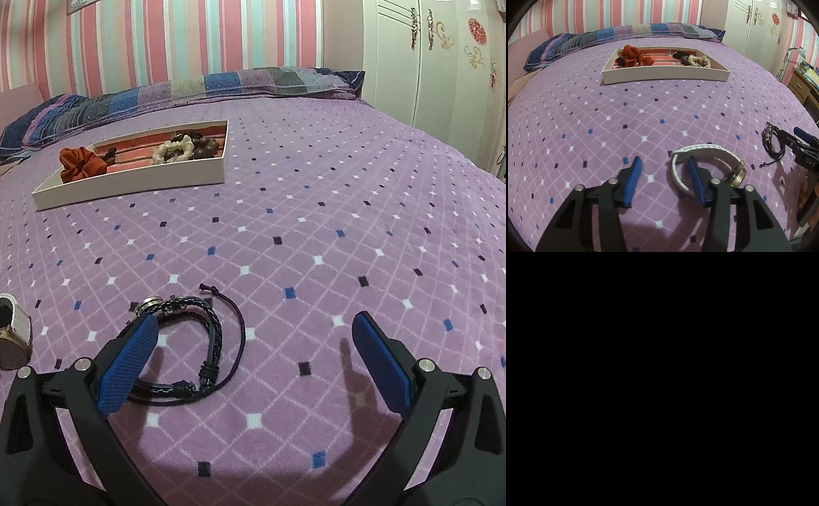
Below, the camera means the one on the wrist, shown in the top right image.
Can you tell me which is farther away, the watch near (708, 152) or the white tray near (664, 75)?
the white tray

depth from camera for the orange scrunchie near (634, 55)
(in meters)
roughly 0.247 m

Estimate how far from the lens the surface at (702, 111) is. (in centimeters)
roughly 19.1 cm

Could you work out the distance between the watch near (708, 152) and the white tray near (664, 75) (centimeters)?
roughly 20.5 cm

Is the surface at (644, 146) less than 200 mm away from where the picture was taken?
yes

